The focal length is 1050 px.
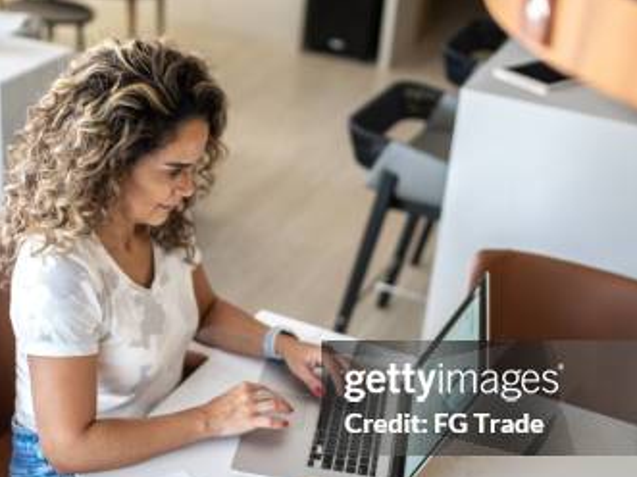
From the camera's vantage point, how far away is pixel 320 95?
5758 mm

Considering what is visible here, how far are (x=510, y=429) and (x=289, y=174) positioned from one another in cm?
297

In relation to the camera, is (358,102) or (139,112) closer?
(139,112)

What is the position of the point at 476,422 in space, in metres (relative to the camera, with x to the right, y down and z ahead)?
(0.28, 0.32, 1.87)

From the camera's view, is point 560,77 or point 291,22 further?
point 291,22

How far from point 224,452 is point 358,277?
1.71 m

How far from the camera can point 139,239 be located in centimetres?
194

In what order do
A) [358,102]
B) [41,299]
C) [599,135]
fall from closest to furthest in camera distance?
[41,299]
[599,135]
[358,102]

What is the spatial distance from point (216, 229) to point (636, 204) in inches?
71.1

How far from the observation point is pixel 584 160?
2896mm

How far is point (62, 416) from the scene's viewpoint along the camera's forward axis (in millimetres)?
1661

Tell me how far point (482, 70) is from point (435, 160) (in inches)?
11.4

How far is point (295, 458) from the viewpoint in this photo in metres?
1.73

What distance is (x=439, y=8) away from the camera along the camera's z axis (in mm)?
7711

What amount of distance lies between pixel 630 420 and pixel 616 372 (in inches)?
4.2

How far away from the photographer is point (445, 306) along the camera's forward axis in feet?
10.4

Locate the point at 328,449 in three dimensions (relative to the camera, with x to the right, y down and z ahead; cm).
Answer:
(2, 35, 176)

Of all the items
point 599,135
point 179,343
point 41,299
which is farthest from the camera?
point 599,135

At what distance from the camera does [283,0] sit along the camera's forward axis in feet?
21.0

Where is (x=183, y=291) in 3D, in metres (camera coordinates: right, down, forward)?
(-0.26, 0.10, 2.01)

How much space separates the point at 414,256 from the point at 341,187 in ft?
2.29

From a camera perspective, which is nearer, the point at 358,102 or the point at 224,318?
the point at 224,318

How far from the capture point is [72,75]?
1795 millimetres
